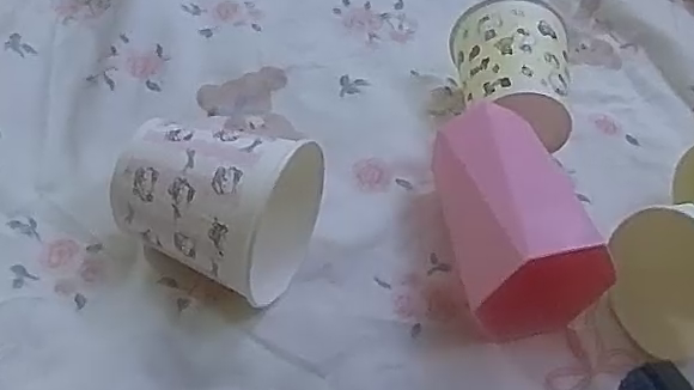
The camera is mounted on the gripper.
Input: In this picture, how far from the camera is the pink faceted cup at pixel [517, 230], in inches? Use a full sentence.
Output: The depth of the pink faceted cup at pixel [517, 230] is 11.2 in.
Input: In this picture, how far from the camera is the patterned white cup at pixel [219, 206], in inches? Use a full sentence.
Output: The depth of the patterned white cup at pixel [219, 206] is 11.0 in.
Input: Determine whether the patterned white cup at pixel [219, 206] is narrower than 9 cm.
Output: yes
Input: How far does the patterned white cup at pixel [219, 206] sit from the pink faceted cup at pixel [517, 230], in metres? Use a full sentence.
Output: The pink faceted cup at pixel [517, 230] and the patterned white cup at pixel [219, 206] are 0.118 m apart.
